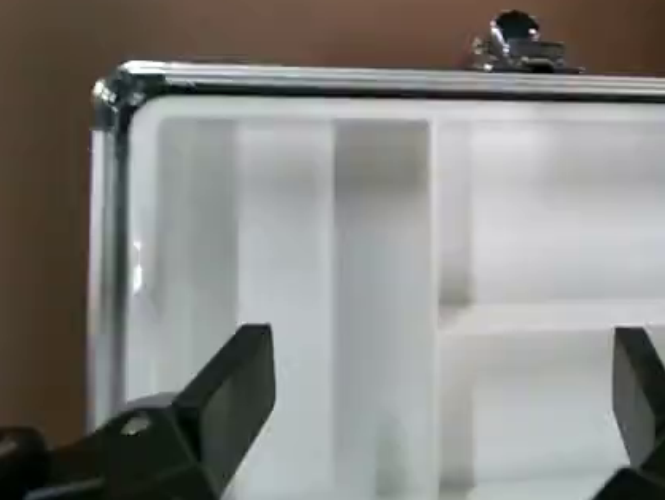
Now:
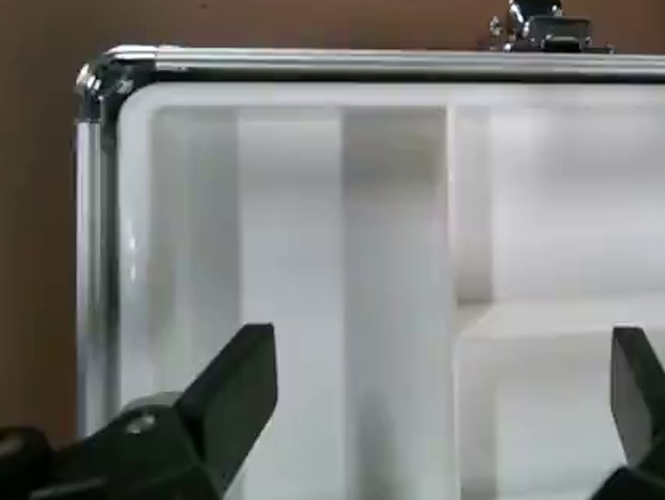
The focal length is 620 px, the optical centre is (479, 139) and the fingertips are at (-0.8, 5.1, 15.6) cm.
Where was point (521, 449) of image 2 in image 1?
[498, 442]
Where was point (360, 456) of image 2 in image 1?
[345, 448]
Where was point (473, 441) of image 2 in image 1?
[452, 434]
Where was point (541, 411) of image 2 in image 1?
[519, 406]
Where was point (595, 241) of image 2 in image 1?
[570, 247]
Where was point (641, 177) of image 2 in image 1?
[614, 188]
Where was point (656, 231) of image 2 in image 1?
[626, 239]
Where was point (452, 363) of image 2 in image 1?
[434, 360]
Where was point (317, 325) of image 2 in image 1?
[308, 323]
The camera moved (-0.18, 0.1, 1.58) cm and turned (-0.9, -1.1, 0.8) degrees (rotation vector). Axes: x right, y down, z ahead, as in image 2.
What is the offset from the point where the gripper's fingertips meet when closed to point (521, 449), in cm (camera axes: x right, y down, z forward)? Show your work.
Match in image 1: (498, 442)
Lens distortion: small
With the camera's turn undone = (498, 442) rotated by (0.9, 1.1, -0.8) degrees = (514, 430)
Disparity in y = 430 - 449 = -19 px
Pixels from centre = 430 - 139 = 291 px
Depth = (focal length * move down - pixels from centre * move ahead) / disparity = (620 * 0.1 - 291 * 1.58) / (-19) = (62 - 459.78) / (-19) = -397.78 / (-19) = 20.9 cm
Right of the camera: about 1.4 cm
Down from the camera: about 10.6 cm
From the fingertips = (right, down, depth) - fingertips = (1.4, 10.6, 20.9) - (-0.8, 5.1, 15.6) = (2.2, 5.5, 5.3) cm
Is that point where the fingertips would close? no
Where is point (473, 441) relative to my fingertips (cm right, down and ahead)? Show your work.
Match in image 1: (452, 434)
Lens distortion: small
With the camera's turn undone = (452, 434) rotated by (0.9, 1.1, -0.8) degrees = (468, 422)
Disparity in y = 422 - 441 = -19 px
Pixels from centre = 422 - 139 = 283 px
Depth = (focal length * move down - pixels from centre * move ahead) / disparity = (620 * 0.1 - 283 * 1.58) / (-19) = (62 - 447.14) / (-19) = -385.14 / (-19) = 20.3 cm
Right of the camera = (x - centre x) * depth / focal length = (473 - 479) * 20.3 / 620 = -0.2 cm
Down from the camera = (y - centre y) * depth / focal length = (441 - 139) * 20.3 / 620 = 9.9 cm
From the fingertips = (right, down, depth) - fingertips = (-0.2, 9.9, 20.3) - (-0.8, 5.1, 15.6) = (0.6, 4.8, 4.7) cm
Is that point where the fingertips would close? no
